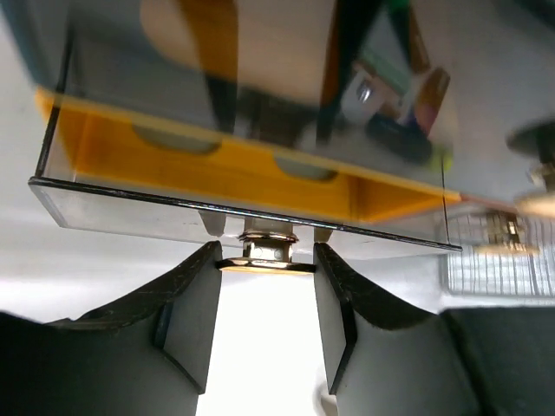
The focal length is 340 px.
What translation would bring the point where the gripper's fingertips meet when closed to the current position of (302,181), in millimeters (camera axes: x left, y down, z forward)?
(-19, -34, 48)

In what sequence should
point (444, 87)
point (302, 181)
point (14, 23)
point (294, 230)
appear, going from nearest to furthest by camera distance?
point (14, 23) < point (444, 87) < point (294, 230) < point (302, 181)

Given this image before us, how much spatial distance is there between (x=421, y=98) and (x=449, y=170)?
1.93 inches

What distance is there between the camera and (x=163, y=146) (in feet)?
0.547

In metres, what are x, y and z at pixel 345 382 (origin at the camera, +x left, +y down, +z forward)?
(-0.015, 0.039, 0.077)

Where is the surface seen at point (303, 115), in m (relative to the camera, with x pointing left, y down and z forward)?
(-0.007, -0.030, 0.103)

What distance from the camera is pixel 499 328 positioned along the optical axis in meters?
0.032

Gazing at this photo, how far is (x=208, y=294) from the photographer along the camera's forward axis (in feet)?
0.380

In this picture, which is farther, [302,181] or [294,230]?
[302,181]

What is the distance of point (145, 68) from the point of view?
0.269ft

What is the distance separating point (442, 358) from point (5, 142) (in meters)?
0.266

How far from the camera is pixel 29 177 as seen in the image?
21.3cm

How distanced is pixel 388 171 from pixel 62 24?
0.359ft

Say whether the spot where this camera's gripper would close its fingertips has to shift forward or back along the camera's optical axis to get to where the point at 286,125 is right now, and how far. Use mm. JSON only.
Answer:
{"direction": "back", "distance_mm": 43}

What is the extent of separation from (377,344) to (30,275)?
0.226 meters

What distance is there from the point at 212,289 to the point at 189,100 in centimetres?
6.4

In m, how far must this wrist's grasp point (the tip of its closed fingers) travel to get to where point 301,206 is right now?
0.053

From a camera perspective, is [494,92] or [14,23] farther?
[494,92]

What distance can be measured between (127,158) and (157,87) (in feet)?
0.265

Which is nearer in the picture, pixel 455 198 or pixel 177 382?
pixel 177 382

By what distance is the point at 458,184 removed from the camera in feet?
0.474

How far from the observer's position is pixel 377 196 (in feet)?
0.655

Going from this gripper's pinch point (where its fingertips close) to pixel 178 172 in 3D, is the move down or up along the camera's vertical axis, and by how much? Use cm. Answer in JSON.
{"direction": "up", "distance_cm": 3.6}

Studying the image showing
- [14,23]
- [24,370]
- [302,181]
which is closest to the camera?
[24,370]

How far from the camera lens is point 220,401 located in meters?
0.235

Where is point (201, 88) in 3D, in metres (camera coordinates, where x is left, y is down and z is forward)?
(0.021, -0.034, 0.092)

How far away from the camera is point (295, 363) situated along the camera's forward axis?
0.866 feet
